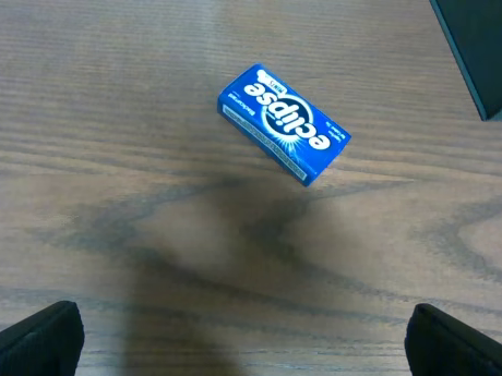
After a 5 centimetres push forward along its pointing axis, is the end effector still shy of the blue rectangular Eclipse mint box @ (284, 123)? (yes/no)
yes
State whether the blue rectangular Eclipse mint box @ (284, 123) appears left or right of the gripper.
right
